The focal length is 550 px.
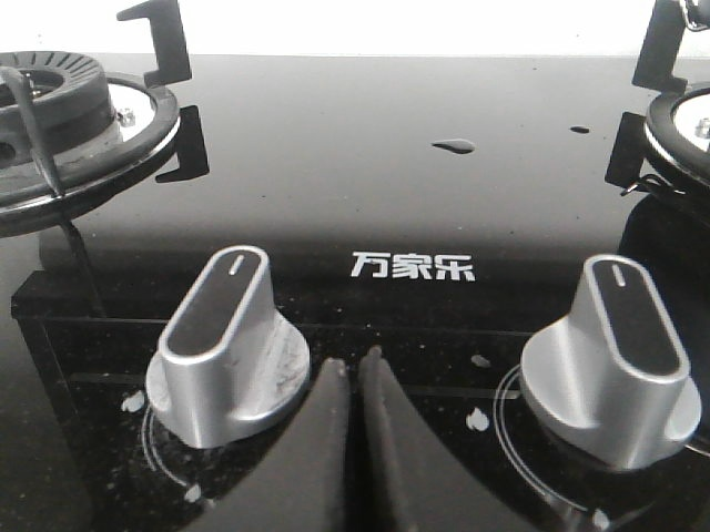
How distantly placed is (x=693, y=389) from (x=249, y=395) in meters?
0.11

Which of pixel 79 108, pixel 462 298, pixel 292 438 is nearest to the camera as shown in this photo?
pixel 292 438

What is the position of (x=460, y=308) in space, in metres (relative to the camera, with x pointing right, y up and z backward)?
(0.037, -0.023, -0.193)

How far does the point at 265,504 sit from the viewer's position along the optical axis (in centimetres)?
6.4

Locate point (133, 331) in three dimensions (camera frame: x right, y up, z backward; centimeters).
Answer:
(-7.5, -3.0, -18.5)

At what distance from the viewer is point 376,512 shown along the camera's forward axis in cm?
7.5

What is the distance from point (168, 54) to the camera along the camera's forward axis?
34.2 centimetres

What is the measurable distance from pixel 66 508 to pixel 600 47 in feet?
1.79

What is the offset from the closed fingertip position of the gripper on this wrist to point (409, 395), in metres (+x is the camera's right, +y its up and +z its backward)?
(0.016, -0.012, -0.045)

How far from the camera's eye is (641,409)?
119mm

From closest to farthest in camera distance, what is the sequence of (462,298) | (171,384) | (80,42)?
1. (171,384)
2. (462,298)
3. (80,42)

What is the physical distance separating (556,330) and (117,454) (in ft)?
0.40

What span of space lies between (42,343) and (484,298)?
0.15 m

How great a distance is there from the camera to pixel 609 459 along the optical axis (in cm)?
12.9

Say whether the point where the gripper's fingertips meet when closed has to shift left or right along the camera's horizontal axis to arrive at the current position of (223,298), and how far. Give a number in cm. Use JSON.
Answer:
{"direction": "left", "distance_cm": 3.2}

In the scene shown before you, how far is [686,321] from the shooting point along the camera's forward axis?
0.19 metres

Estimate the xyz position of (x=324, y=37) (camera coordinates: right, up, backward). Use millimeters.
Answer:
(-30, 197, -522)

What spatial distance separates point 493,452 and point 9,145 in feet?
0.83

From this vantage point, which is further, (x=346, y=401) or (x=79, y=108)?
(x=79, y=108)

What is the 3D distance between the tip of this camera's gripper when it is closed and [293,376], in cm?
3.1

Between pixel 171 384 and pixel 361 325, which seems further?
pixel 361 325

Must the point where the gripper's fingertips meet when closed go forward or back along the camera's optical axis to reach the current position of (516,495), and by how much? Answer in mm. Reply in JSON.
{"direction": "forward", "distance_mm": 20}

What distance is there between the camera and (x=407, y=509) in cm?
6.4

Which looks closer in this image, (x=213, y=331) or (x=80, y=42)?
(x=213, y=331)

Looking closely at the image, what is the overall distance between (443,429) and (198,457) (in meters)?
0.07

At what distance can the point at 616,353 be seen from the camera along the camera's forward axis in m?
0.12

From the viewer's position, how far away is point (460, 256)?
8.60 inches
